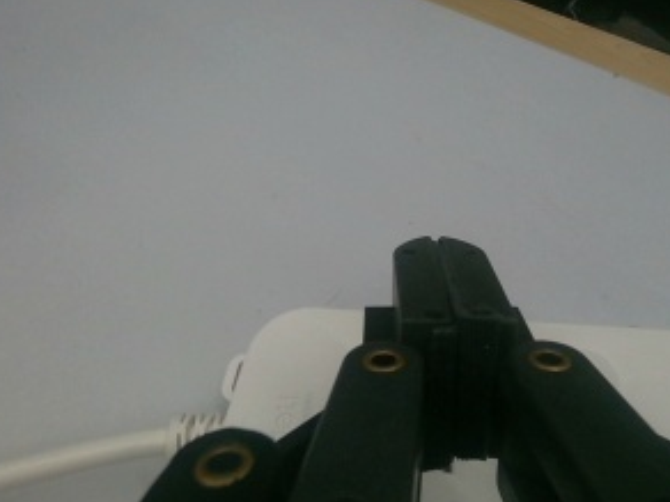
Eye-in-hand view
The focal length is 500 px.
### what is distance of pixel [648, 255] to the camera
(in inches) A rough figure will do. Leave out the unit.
8

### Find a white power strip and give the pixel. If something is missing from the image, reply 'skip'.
[652, 370]

